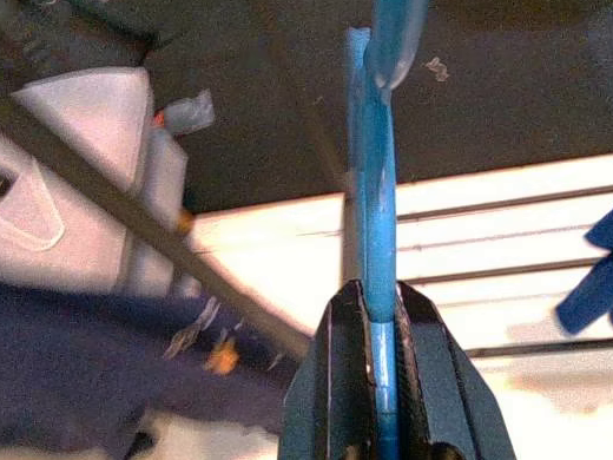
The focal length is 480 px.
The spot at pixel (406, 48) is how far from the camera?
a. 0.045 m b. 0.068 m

b. 0.068 m

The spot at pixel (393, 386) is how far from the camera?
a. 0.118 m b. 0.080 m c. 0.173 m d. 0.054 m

b. 0.080 m

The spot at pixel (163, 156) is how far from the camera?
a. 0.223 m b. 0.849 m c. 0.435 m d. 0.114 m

b. 0.849 m

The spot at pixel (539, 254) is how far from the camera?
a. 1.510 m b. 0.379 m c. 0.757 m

c. 0.757 m

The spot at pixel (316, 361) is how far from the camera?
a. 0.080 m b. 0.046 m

a. 0.080 m

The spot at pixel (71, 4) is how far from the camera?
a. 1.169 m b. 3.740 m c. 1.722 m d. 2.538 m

a. 1.169 m

